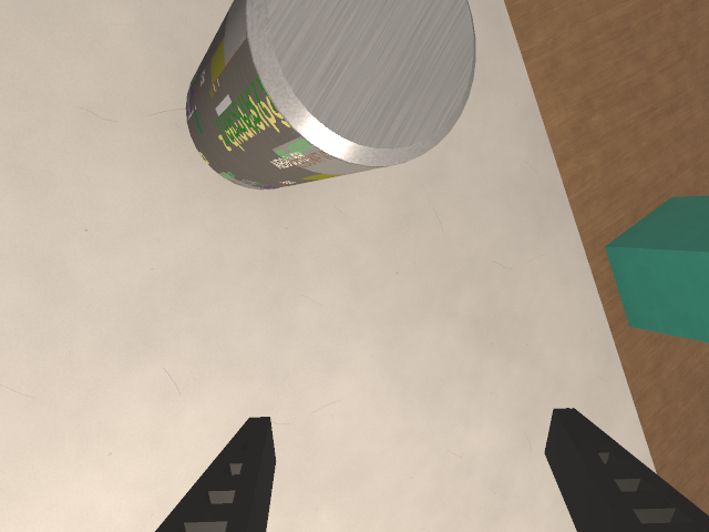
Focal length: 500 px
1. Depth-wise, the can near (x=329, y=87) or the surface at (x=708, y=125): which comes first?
the can near (x=329, y=87)
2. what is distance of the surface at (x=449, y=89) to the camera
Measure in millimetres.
Around 135 mm.
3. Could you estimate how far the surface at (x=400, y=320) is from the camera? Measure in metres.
Estimated at 0.278 m.
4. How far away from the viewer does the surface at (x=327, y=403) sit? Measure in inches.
Depth: 10.4 in.
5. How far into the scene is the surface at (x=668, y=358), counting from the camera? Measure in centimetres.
177.4 cm.
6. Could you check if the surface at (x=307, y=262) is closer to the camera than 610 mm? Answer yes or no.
yes
